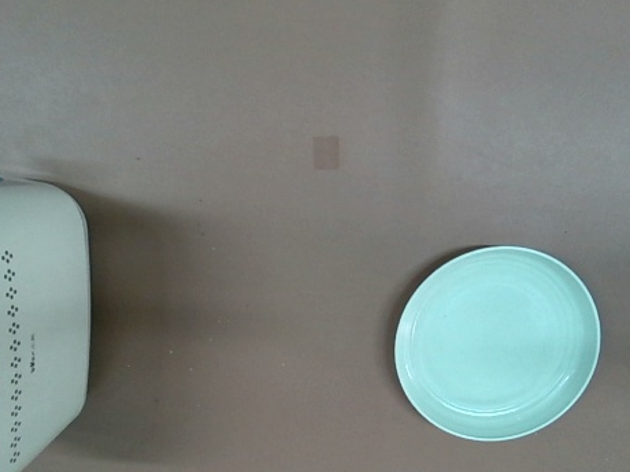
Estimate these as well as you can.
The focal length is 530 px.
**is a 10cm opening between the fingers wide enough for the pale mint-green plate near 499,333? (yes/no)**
no

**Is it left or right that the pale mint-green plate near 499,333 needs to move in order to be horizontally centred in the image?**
left

